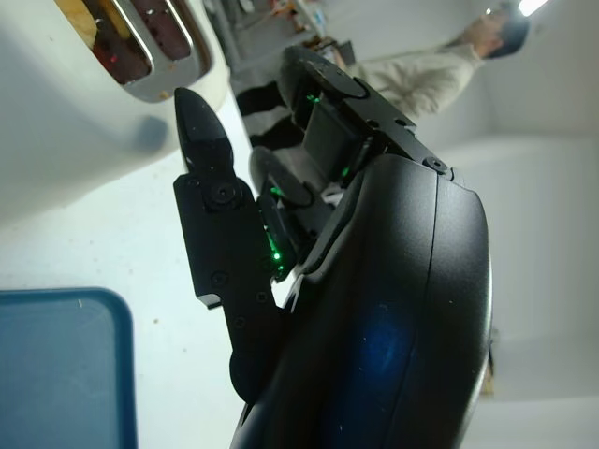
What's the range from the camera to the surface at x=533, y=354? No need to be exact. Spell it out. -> eleven feet
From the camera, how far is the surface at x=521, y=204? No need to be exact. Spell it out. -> ten feet
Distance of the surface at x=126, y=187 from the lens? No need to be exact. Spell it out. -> one foot
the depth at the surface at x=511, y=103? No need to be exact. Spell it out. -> eleven feet
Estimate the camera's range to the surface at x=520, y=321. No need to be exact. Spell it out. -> eleven feet
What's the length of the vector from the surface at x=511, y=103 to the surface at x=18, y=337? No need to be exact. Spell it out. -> fourteen feet
